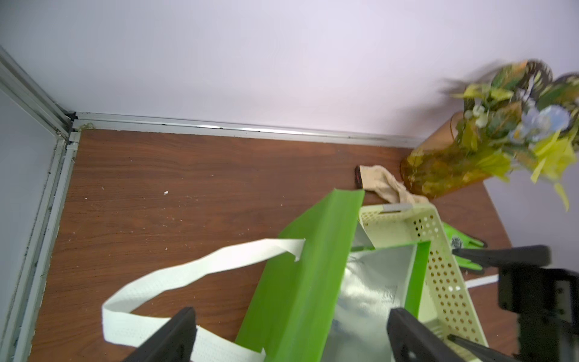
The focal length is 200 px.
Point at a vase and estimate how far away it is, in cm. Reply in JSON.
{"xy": [439, 169], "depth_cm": 51.2}
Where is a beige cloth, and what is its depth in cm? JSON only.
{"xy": [378, 181], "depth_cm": 54.4}
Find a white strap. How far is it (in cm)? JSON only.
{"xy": [127, 328], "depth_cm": 15.4}
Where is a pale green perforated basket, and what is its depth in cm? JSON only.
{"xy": [395, 224], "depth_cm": 53.2}
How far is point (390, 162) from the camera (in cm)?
61.1
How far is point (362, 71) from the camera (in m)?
0.438
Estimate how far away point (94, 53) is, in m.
0.344
